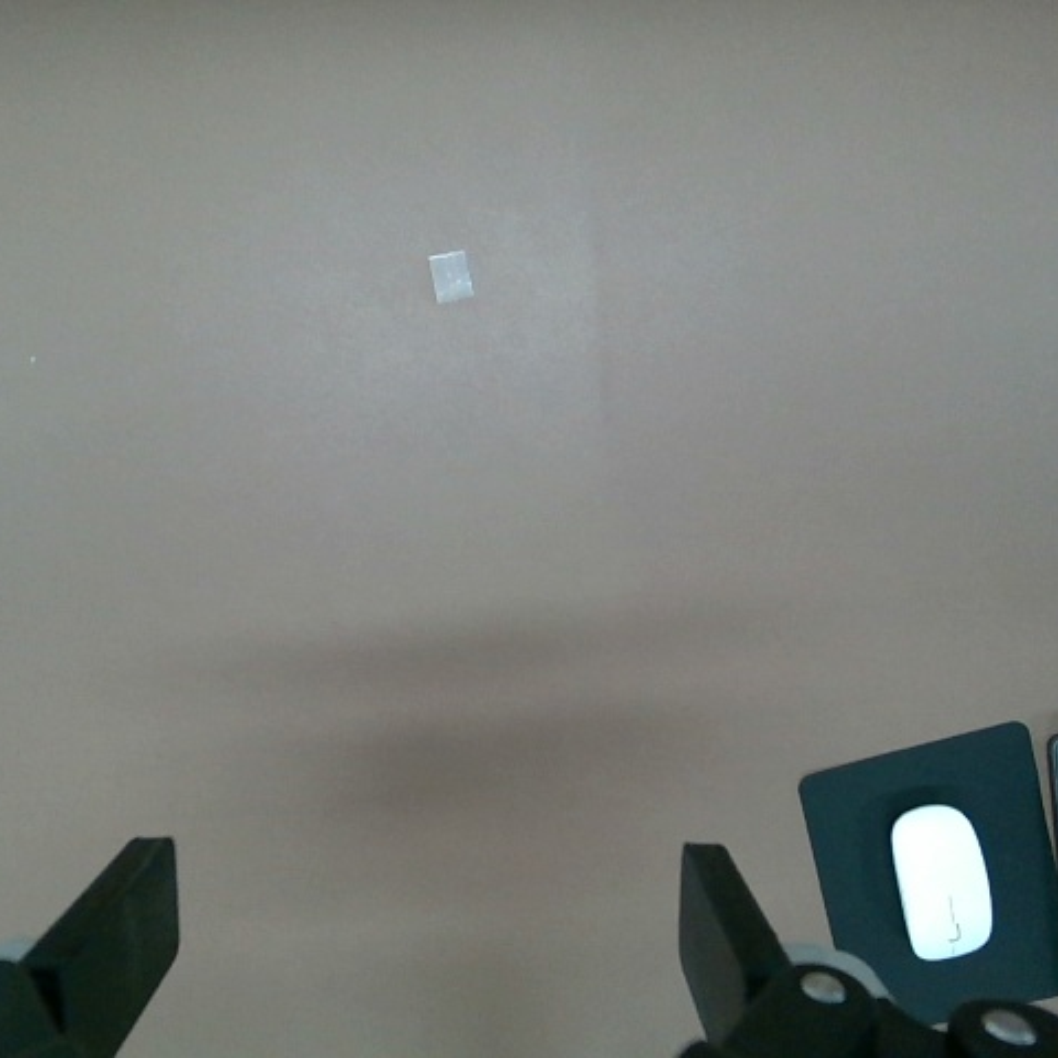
width (the white mouse):
5.8 centimetres.
the white mouse len:
10.6 centimetres.
camera depth of the white mouse:
57.3 centimetres.
